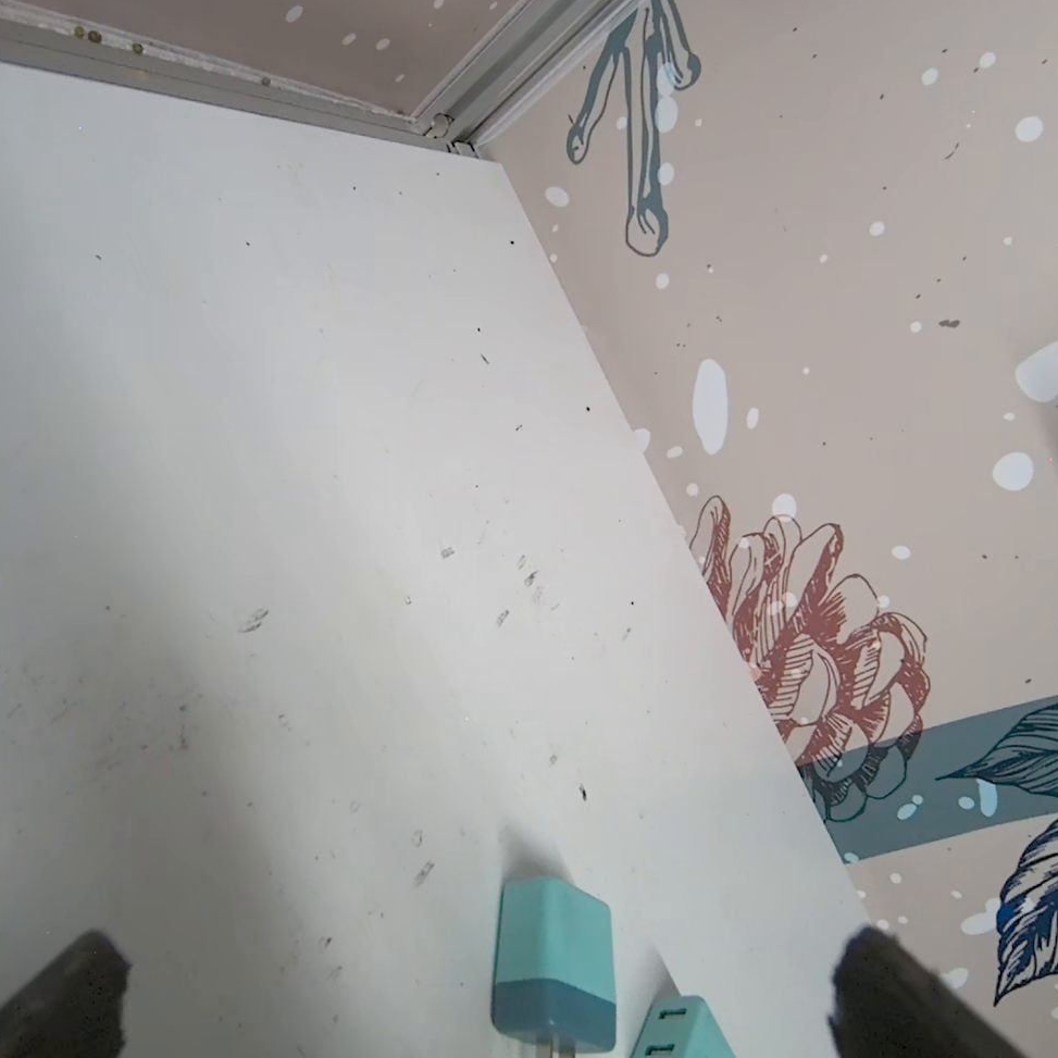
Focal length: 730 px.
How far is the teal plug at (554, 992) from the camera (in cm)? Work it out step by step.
Actual size ≈ 4.4 cm
Endpoints: (493, 992), (614, 992)
Apparent size = 614 − 493 = 121 px
Distance from the camera = focal length × actual size / apparent size = 730 × 4.4 / 121 = 26.5 cm
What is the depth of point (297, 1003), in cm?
20.1
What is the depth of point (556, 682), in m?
0.352
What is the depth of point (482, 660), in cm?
31.5
